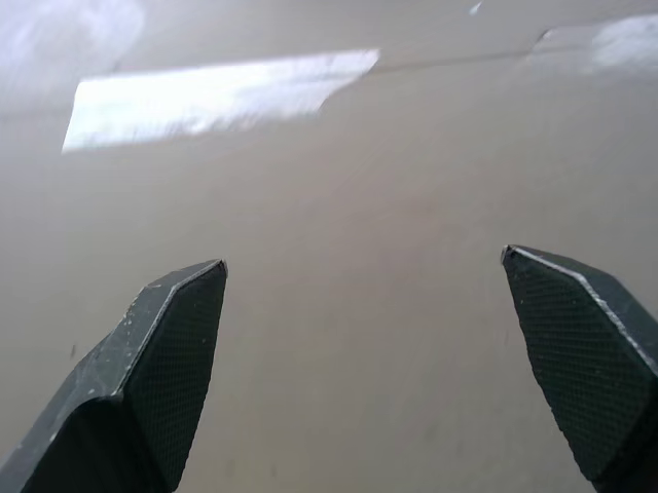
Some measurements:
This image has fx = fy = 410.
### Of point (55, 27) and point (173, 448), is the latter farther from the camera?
no

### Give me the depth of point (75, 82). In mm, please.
Its depth is about 279 millimetres.

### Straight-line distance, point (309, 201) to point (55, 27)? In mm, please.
They're about 262 millimetres apart.

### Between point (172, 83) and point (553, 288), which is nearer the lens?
Point (553, 288) is the nearer one.

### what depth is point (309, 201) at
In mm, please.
Roughly 220 millimetres.

